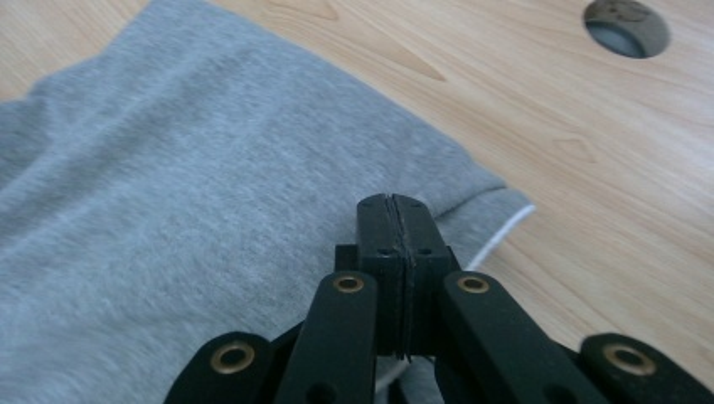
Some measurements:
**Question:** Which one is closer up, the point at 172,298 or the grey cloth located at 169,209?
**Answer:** point at 172,298

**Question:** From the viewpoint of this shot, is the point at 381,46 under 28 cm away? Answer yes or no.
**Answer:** Yes.

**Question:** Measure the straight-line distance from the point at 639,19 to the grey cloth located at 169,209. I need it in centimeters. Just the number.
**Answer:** 28.1

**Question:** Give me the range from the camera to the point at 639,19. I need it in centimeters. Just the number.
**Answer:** 22.1

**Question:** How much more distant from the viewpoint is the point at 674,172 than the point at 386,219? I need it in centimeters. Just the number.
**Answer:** 8.1

